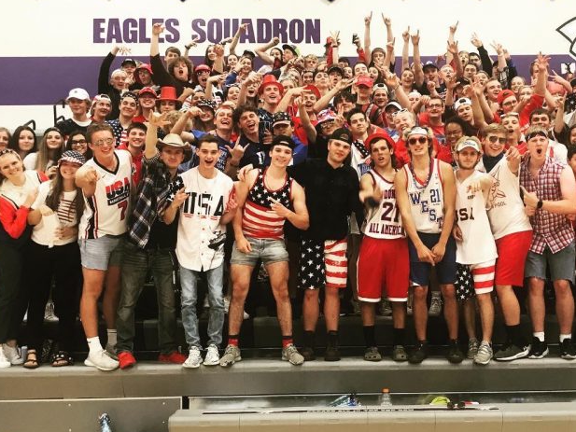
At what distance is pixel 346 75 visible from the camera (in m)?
7.95

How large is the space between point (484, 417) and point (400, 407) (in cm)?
56

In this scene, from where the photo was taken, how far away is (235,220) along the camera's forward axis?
543 cm

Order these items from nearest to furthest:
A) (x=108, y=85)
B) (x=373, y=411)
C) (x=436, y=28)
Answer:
(x=373, y=411)
(x=108, y=85)
(x=436, y=28)

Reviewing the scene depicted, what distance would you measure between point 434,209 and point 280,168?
1176 mm

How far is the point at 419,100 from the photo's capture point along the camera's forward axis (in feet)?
24.2

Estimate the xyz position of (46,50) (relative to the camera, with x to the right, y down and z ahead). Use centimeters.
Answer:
(-379, -259, 1169)

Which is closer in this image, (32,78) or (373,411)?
(373,411)

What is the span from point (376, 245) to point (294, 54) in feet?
16.9

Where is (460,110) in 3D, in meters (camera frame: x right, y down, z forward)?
(1.46, -0.89, 6.15)

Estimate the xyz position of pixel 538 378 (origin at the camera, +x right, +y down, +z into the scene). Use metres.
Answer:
(1.81, 1.17, 5.26)

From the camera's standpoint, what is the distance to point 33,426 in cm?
530

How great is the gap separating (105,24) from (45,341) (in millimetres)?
7216

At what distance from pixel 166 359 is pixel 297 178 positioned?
1.65m

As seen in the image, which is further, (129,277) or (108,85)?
(108,85)

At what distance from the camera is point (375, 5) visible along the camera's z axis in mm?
11562

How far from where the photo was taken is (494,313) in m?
5.64

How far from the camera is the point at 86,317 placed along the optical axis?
5.35 metres

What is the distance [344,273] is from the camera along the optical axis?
5.40 meters

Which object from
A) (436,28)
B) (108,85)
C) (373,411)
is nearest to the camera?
(373,411)

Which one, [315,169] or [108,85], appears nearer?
[315,169]

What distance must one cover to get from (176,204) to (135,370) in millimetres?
1214

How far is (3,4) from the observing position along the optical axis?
38.3 ft
